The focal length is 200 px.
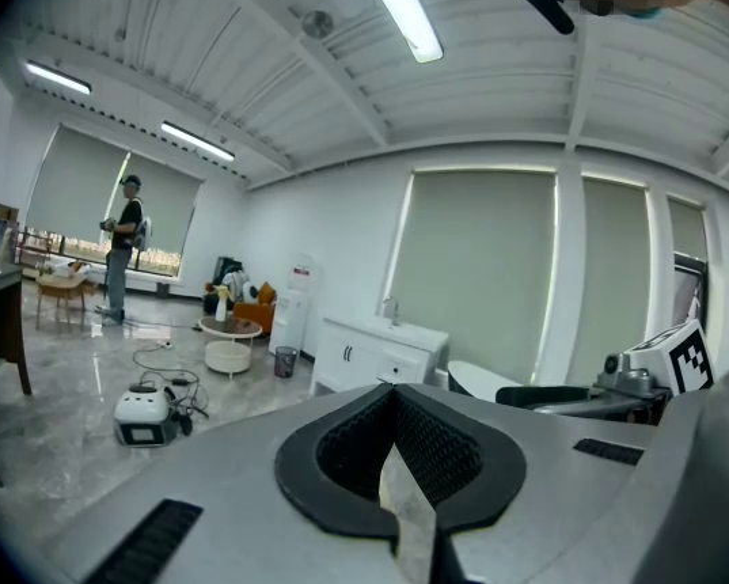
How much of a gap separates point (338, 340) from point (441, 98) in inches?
92.19

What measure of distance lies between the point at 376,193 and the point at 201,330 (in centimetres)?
288.9

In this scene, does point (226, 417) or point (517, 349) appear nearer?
point (226, 417)

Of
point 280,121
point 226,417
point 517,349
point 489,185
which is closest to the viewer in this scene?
point 226,417

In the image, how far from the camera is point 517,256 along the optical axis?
59.10 inches

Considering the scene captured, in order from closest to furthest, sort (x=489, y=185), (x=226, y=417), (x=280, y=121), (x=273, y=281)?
(x=226, y=417), (x=489, y=185), (x=280, y=121), (x=273, y=281)

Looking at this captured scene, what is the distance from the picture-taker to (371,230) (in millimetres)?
2245

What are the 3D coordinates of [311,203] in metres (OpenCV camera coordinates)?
(-0.804, -1.313, 2.885)

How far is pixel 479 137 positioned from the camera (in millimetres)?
1480

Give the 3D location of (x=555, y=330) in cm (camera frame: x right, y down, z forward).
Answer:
(149.0, 32.3, 120.6)

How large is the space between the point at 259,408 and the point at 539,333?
7.587 ft

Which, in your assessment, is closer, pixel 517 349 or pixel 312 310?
pixel 517 349

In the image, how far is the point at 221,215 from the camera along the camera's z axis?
3.881m

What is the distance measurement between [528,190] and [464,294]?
1204 millimetres

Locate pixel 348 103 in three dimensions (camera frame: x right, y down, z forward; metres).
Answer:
(-0.193, -1.699, 1.466)

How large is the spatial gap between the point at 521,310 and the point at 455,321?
596 millimetres

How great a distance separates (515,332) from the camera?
4.787 ft

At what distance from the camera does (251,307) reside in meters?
2.509

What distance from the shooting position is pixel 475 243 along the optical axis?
5.632ft

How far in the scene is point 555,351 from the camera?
1183 mm

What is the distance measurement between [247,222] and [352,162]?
2744mm

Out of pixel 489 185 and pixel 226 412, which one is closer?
pixel 226 412

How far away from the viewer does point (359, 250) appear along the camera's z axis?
2299mm
